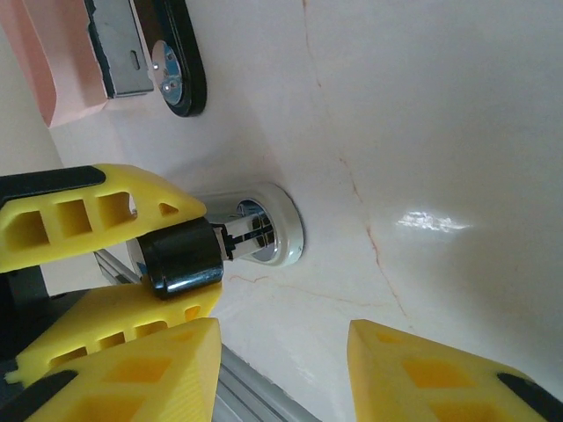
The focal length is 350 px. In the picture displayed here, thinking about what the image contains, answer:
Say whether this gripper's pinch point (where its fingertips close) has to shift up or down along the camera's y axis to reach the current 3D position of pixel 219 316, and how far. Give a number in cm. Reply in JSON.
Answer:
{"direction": "down", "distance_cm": 4.6}

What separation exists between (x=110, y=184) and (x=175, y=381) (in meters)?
0.07

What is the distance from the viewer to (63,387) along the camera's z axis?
0.191 ft

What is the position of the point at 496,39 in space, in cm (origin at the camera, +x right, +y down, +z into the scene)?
(4.3, -3.4, 6.7)

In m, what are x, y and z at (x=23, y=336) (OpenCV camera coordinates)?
(-0.083, 0.040, 0.110)

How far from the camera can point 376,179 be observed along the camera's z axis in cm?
10.2

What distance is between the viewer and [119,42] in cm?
14.3

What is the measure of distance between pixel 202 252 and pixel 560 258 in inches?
3.82

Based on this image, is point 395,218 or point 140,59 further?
point 140,59

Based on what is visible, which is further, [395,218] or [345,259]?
[345,259]

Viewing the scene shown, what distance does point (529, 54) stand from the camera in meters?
0.06

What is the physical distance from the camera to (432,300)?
102 mm

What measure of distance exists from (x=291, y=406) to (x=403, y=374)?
7.13 inches

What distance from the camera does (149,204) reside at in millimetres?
114

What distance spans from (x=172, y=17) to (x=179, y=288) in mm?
113

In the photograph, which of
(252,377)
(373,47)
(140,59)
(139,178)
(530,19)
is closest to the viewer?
(530,19)

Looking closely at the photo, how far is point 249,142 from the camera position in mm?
146

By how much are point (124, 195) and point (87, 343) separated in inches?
1.87

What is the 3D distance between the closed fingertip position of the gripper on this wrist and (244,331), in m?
0.15

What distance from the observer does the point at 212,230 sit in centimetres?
12.2

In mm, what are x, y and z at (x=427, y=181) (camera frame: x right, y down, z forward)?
(39, -8, 90)

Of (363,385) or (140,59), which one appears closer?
(363,385)

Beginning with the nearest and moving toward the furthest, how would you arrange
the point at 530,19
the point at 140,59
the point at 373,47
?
the point at 530,19
the point at 373,47
the point at 140,59

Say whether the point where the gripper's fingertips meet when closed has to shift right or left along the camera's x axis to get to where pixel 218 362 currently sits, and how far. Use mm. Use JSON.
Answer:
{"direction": "left", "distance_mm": 18}

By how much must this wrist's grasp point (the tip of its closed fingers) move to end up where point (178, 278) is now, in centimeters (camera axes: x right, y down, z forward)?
(-3.5, -1.1, 2.1)

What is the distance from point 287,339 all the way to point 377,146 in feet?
0.41

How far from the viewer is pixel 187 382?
6.5 cm
